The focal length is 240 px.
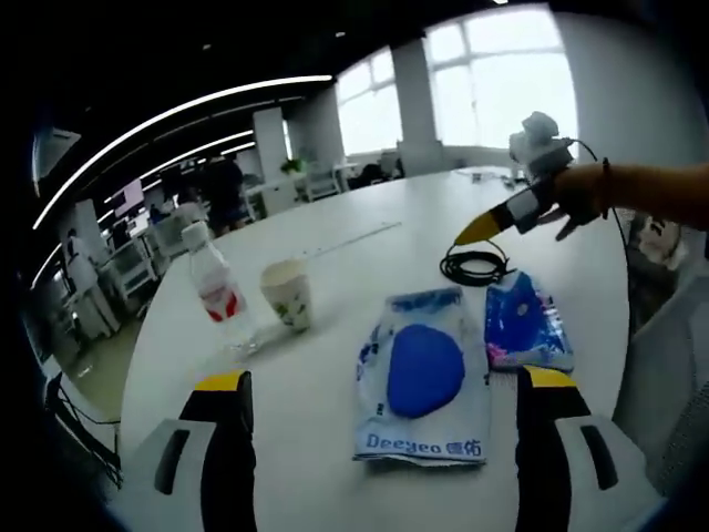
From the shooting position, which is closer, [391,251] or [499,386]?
[499,386]

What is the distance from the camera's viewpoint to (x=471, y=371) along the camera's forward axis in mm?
201

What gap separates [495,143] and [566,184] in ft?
8.140

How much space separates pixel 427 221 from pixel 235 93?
4.988m

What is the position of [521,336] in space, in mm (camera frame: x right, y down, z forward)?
(157, 70, 218)

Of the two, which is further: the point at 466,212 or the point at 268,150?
the point at 268,150

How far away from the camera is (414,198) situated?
0.843 metres

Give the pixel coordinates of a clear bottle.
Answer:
[216, 294]

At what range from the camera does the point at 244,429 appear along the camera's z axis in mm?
60

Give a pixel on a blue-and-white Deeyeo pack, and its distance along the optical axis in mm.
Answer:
(421, 377), 204 mm

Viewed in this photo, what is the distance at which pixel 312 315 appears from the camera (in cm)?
32.6

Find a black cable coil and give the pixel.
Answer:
(474, 266)

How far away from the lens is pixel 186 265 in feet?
2.042

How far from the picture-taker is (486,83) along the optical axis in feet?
5.555

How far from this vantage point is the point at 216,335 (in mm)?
305

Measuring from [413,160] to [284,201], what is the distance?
2.096 meters

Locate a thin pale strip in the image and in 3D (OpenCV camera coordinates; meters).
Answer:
[355,238], at (-0.055, -0.081, 0.560)

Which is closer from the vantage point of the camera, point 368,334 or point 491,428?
point 491,428

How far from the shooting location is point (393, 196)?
2.996 feet

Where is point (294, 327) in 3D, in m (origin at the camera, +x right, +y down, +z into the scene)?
(-0.111, 0.073, 0.292)

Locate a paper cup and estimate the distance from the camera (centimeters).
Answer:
(288, 294), 26.5 centimeters

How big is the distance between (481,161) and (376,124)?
1.949m
